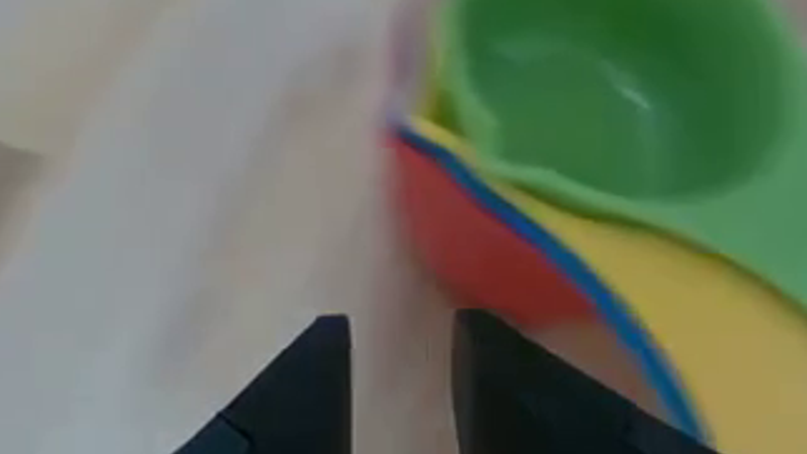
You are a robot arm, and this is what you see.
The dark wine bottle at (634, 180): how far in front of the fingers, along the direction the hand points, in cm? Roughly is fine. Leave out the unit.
Not in this picture.
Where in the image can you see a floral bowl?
Not found.
At which pixel can you see a green cup, and how far away, in cm?
(602, 63), 19 cm
